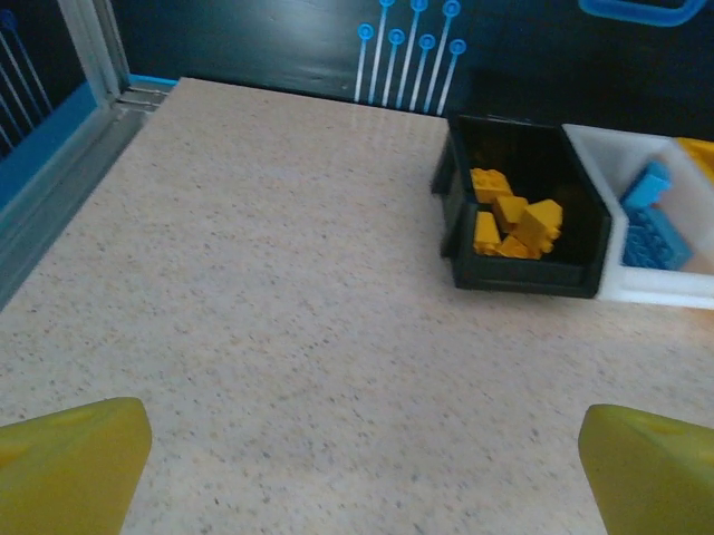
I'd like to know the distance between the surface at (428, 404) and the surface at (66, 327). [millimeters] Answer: roughly 268 millimeters
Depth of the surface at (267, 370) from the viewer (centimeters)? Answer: roughly 31.0 centimeters
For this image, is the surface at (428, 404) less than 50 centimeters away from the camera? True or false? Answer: true
